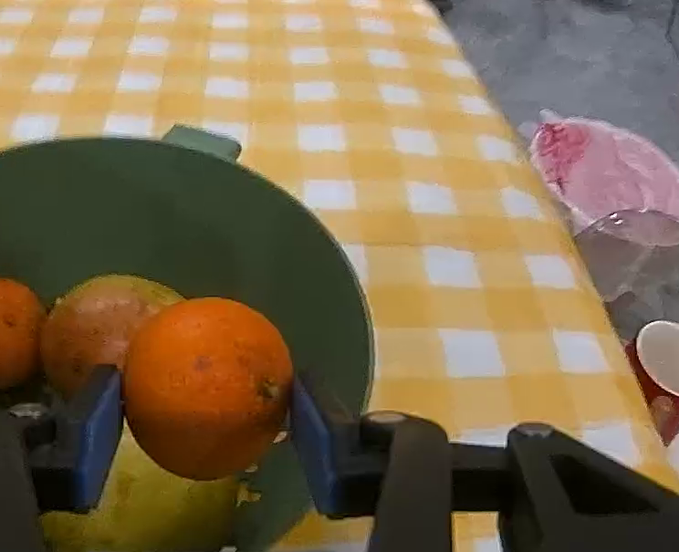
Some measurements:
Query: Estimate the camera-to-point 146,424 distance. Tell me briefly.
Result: It's roughly 145 millimeters from the lens.
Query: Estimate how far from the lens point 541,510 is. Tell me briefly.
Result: Roughly 76 millimeters from the viewpoint.
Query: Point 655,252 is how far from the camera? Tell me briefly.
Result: Point 655,252 sits about 642 millimeters away.
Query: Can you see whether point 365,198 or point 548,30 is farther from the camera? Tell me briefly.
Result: It would be point 548,30.
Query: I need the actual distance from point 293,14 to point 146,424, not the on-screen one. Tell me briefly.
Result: Approximately 494 millimeters.
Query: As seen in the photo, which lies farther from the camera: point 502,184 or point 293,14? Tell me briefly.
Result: Point 293,14 is farther.
